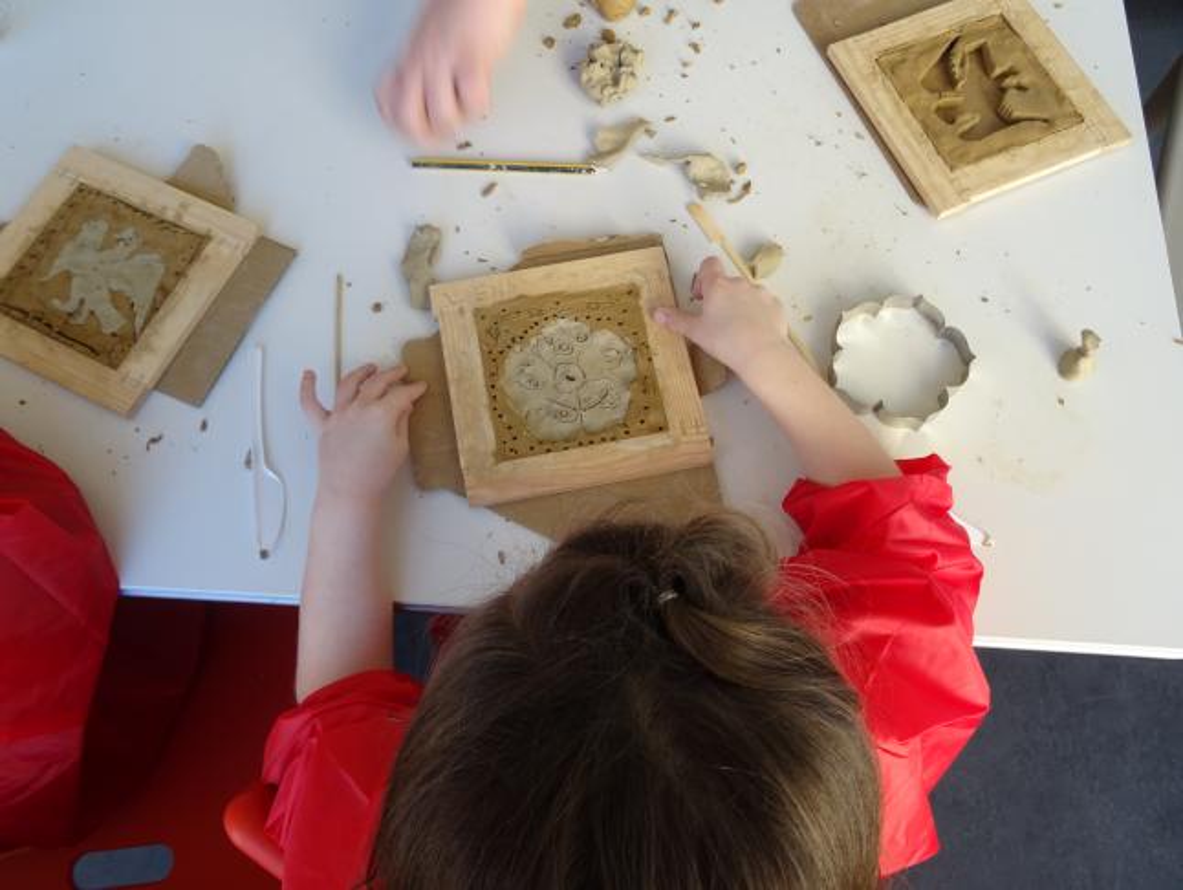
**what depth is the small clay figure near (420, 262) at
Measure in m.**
Its depth is about 1.061 m.

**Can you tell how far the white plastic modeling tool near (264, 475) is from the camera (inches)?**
It's about 39.6 in away.

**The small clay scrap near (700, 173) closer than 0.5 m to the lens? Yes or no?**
No.

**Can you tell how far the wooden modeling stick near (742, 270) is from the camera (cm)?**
That's 105.9 cm.

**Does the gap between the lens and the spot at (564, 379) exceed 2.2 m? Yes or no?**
No.

